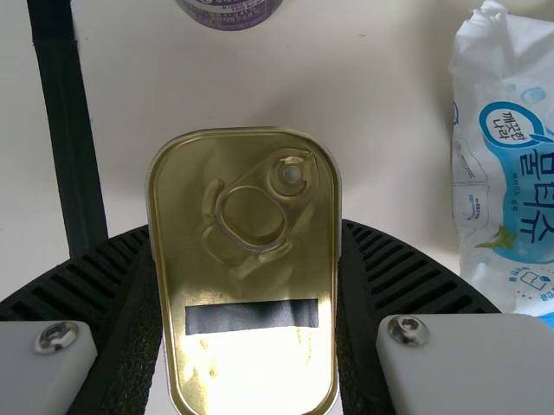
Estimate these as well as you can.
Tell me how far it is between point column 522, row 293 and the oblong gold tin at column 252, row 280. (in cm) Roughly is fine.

10

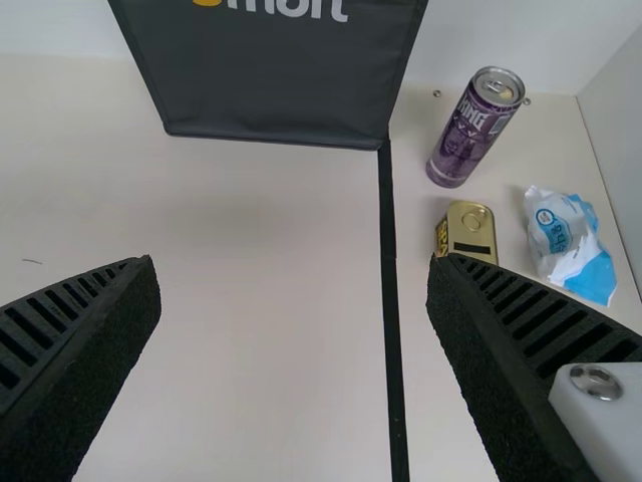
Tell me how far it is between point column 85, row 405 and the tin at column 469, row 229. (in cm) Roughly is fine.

43

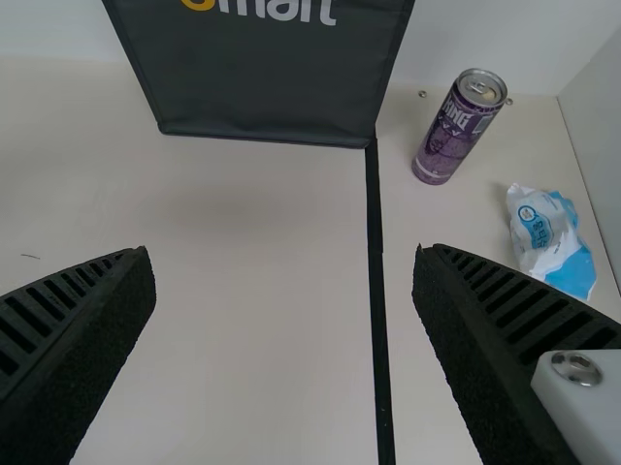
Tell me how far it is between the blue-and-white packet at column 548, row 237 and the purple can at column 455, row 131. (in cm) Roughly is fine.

17

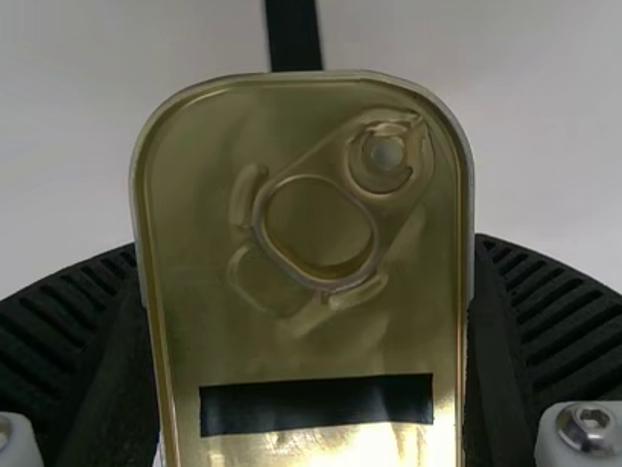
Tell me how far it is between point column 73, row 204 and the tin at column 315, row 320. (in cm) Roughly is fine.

16

